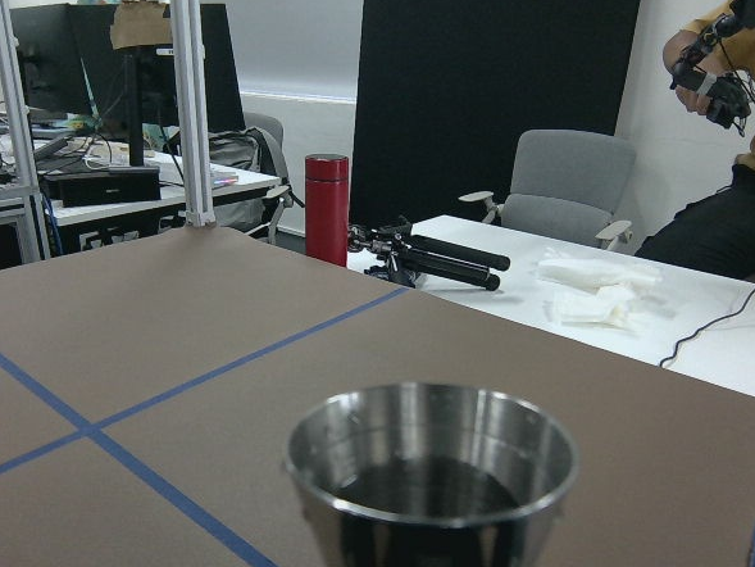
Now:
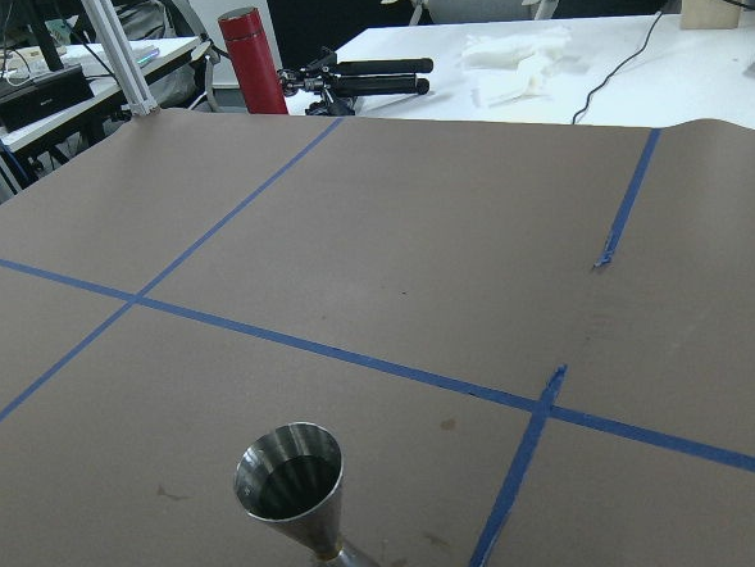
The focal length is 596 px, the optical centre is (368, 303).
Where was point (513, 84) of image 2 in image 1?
[592, 307]
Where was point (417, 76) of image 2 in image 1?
[490, 270]
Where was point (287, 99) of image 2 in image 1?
[350, 254]
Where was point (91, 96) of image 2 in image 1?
[158, 199]
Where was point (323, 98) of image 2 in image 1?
[387, 263]
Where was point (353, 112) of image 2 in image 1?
[414, 286]
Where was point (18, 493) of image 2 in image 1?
out of view
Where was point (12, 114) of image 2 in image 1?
[74, 192]
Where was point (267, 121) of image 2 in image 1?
[324, 268]
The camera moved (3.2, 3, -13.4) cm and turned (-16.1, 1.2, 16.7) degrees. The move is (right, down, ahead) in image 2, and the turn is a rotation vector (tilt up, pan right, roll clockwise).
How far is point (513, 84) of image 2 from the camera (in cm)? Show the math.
Same point in image 1: (592, 307)
Lens distortion: small
Corrected for the turn = (592, 307) rotated by (16.1, -1.2, -16.7) degrees = (556, 71)
Parallax in x = 556 - 513 = 43 px
Pixels from centre = 556 - 368 = 188 px
Depth = (focal length · move right - pixels from centre · move ahead) / parallax = (596 · 3.2 - 188 · (-13.4)) / 43 = (1907.2 - (-2519.2)) / 43 = 4426.4 / 43 = 102.9 cm
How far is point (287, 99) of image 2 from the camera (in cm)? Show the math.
Same point in image 1: (350, 254)
Lens distortion: small
Corrected for the turn = (350, 254) rotated by (16.1, -1.2, -16.7) degrees = (296, 89)
Parallax in y = 89 - 99 = -10 px
Pixels from centre = 89 - 303 = -214 px
Depth = (focal length · move down - pixels from centre · move ahead) / parallax = (596 · 3 - (-214) · (-13.4)) / (-10) = (1788 - 2867.6) / (-10) = -1079.6 / (-10) = 108.0 cm
